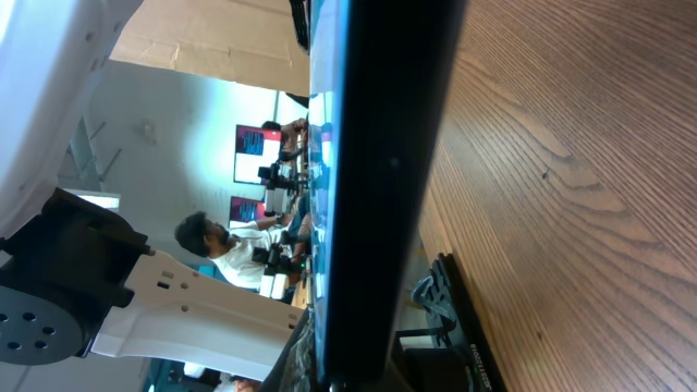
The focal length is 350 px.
| farther object (the spot at pixel 443,167 | the spot at pixel 52,206) | spot at pixel 443,167 |
| the spot at pixel 621,320 distance from viewpoint (cm) | 25 |
| the spot at pixel 541,173 to the spot at pixel 621,320 dist (cm) | 14 |
| the spot at pixel 467,281 to the spot at pixel 541,173 depth separation (cm) | 10 |
| camera range to the spot at pixel 614,132 (cm) | 27 |
